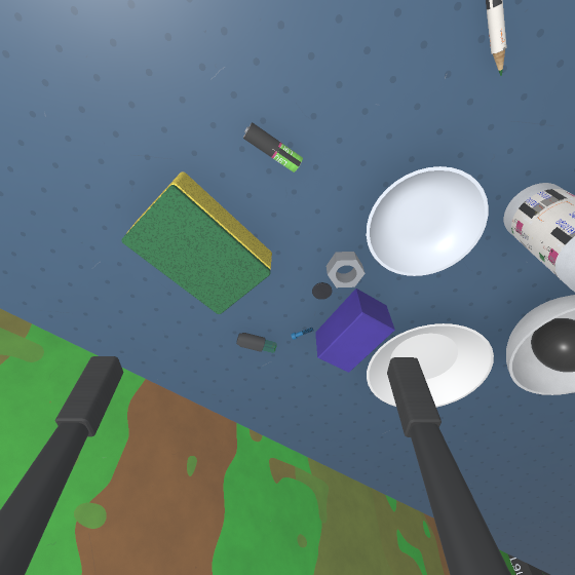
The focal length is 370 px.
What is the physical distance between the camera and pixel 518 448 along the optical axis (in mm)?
563

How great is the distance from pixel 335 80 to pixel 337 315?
0.736 ft

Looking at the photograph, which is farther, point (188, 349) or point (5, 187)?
point (188, 349)

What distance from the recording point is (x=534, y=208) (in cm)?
30.7

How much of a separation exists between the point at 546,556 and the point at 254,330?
0.893 m

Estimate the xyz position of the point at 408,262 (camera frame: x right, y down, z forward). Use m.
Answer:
(0.118, -0.025, 0.357)

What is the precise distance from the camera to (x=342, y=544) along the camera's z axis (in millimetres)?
689

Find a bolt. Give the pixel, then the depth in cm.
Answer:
(301, 333), 42.2 cm

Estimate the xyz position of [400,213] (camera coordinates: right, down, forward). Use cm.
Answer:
(10.5, -6.9, 33.8)

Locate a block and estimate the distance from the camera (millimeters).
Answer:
(353,331), 370 millimeters

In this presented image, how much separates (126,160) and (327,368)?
320mm

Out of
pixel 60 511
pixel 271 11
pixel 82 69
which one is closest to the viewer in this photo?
pixel 271 11

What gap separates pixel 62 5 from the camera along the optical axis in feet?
0.837

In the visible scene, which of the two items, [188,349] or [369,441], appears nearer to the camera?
[188,349]

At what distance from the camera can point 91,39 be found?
10.49 inches

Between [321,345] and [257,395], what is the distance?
0.150 m

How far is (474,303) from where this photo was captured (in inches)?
15.86

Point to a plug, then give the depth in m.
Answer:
(256, 343), 0.422 m

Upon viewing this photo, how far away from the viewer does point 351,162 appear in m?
0.316

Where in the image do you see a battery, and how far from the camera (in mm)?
(272, 147), 295 mm

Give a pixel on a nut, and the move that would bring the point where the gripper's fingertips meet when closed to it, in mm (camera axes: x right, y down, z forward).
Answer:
[348, 276], offset (74, -38, 248)

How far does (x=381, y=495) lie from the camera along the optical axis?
85.6cm

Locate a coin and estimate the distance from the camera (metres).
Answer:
[321,291], 0.392 metres
